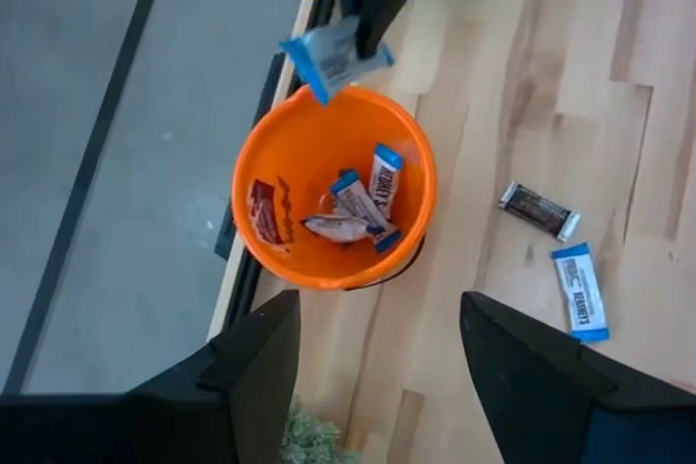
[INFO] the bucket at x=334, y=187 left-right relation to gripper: left
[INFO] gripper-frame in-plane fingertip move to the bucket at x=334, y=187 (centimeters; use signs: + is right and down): [-2.1, 4.6]
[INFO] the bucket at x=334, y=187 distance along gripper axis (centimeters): 33.4
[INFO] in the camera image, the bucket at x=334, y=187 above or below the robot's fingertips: above
